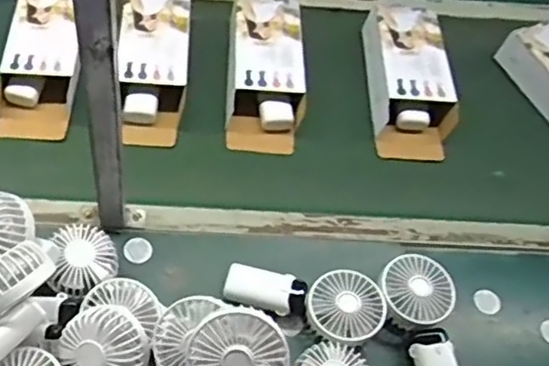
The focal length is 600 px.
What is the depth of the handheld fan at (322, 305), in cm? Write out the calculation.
Edge pixels: (229, 267), (386, 319)
True size ~ 19.9 cm
Size in pixels = sqrt((386 - 229)**2 + (319 - 267)**2) = 165 px
Depth = focal length * true size / size in pixels = 600 * 19.9 / 165 = 72.4 cm
